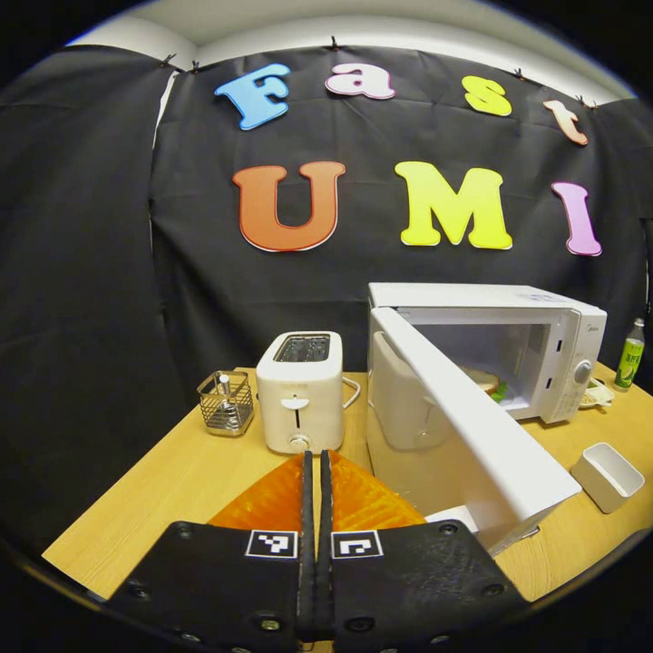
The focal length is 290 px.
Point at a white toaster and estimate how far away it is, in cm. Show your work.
Pixel: (300, 365)
Endpoints: (259, 393), (341, 391)
Size in pixels = sqrt((341 - 259)^2 + (393 - 391)^2) = 82 px
True size ≈ 11.2 cm
Depth = focal length * true size / size in pixels = 290 * 11.2 / 82 = 39.6 cm
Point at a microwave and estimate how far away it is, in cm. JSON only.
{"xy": [482, 350], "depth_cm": 57.0}
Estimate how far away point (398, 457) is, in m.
0.220
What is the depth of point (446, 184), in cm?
71.4
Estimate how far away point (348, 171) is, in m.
0.711
